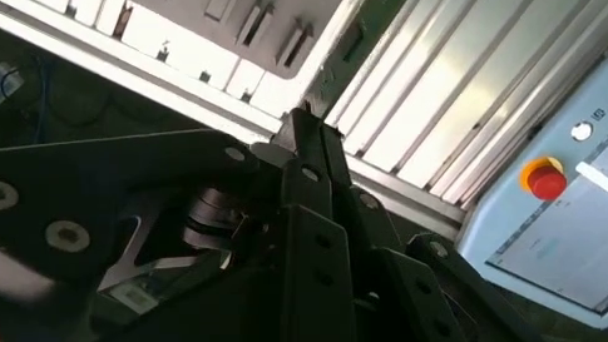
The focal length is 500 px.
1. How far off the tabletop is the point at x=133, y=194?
Around 33.3 cm.
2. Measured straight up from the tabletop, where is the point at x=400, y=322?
Around 34.7 cm.
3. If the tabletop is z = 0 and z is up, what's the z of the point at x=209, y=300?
Around 35.2 cm.
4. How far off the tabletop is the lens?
Around 40.7 cm.
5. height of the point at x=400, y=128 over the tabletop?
Around 0.0 cm.
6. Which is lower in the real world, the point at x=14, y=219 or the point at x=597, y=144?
The point at x=597, y=144.
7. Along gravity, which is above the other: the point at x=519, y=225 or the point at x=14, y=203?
The point at x=14, y=203.
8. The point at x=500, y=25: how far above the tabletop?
Around 0.0 cm.
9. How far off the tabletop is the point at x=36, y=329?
Around 36.0 cm.
